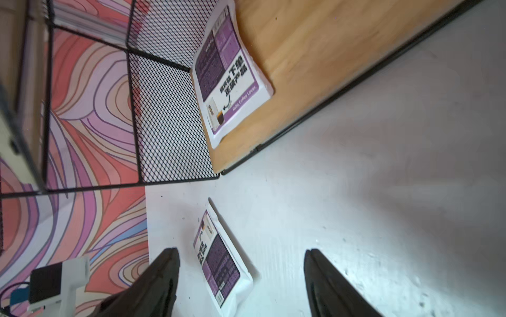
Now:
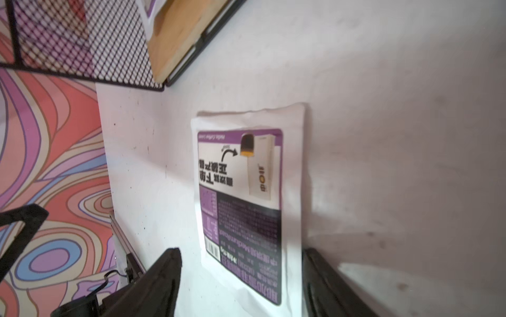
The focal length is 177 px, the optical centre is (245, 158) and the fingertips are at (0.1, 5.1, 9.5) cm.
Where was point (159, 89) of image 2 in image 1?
[215, 177]
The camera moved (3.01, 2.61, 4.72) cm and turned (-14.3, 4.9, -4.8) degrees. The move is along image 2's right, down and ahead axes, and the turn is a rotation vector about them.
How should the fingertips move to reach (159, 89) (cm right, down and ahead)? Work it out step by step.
In image 1: (215, 177)
Lens distortion: small
With the camera's turn undone = (215, 177) rotated by (14.3, -4.9, 4.8) degrees = (199, 129)
Shift in x = 199 − 159 = 40 px
Pixels from centre = 199 − 245 = -46 px
Depth = (focal length × move right − pixels from centre × move ahead) / shift = (177 × 3.01 − (-46) × 4.72) / 40 = (532.77 − (-217.12)) / 40 = 749.89 / 40 = 18.7 cm
Right of the camera ≈ -9.2 cm
Down from the camera ≈ -6.8 cm
From the fingertips = (right, down, depth) − fingertips = (-9.2, -6.8, 18.7) − (0.1, 5.1, 9.5) = (-9.3, -11.9, 9.2) cm
Is that point where the fingertips would close? no
